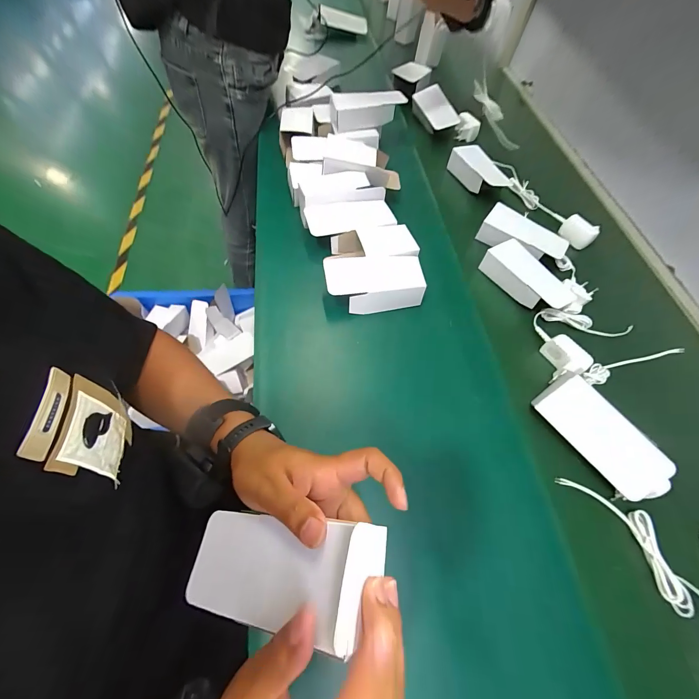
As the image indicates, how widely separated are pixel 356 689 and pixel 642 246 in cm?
86.3

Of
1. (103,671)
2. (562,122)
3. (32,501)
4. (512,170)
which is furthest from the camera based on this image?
(562,122)

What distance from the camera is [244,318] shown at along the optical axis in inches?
38.30

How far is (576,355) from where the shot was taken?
456 mm

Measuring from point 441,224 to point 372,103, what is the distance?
27.8 cm

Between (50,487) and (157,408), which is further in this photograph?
(157,408)

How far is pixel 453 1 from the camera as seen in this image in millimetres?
566

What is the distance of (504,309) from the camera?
546mm

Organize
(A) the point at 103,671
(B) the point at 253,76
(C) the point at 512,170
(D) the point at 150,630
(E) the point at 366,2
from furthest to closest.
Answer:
1. (E) the point at 366,2
2. (C) the point at 512,170
3. (B) the point at 253,76
4. (D) the point at 150,630
5. (A) the point at 103,671

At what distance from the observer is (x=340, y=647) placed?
16.8 cm

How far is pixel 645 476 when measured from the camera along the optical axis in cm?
37.0

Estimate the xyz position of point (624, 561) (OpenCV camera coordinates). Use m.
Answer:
(0.302, 0.233, 0.354)

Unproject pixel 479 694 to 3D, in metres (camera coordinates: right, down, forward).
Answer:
(0.121, 0.320, 0.299)

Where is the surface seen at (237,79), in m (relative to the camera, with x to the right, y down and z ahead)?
(-0.216, -0.522, 0.623)

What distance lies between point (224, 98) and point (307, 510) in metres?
0.776

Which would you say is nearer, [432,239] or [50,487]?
[50,487]

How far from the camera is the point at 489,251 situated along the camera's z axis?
53.8 centimetres

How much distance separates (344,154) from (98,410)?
57.6 cm

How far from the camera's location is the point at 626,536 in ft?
1.220

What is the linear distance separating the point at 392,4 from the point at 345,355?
1300mm

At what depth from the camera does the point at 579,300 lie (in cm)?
50.7

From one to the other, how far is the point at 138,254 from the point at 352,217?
160.0cm

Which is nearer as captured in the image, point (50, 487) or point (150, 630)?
point (50, 487)
